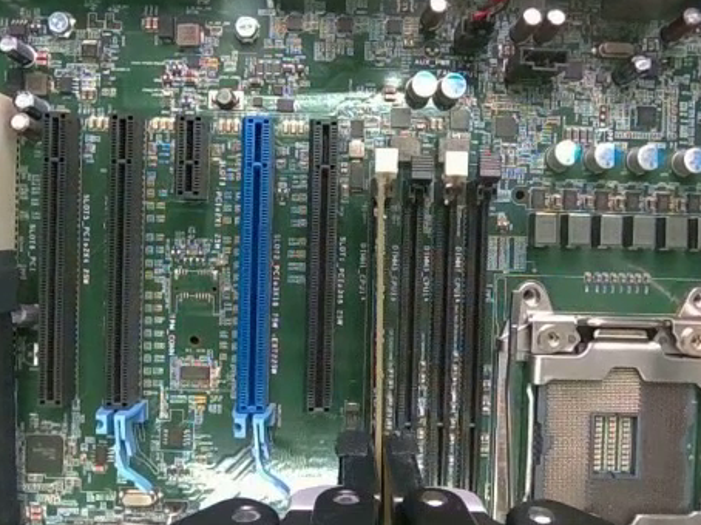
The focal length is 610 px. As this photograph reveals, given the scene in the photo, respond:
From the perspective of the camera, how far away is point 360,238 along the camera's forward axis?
194mm

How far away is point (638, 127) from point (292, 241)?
11.7 centimetres

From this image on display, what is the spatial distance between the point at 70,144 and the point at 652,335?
0.632 ft

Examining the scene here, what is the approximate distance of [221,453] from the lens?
195 mm

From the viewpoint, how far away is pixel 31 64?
0.188m

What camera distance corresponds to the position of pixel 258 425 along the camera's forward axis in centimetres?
18.2

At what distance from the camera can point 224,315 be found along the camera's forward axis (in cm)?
19.3

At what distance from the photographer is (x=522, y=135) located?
19.5 cm

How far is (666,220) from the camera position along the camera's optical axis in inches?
7.61

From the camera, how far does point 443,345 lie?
194 mm

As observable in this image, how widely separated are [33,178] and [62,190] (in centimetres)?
1.5

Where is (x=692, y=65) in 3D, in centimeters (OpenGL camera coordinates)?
(11.1, 6.4, -19.6)

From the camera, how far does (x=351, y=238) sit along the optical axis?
7.62 inches

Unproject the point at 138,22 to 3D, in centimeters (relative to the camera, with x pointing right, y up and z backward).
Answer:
(-6.7, 7.6, -18.9)

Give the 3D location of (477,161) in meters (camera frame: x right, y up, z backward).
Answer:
(0.038, 0.030, -0.181)

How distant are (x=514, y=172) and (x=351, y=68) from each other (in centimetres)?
6.2

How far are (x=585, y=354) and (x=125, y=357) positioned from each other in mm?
143

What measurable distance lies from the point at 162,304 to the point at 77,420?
0.152 feet
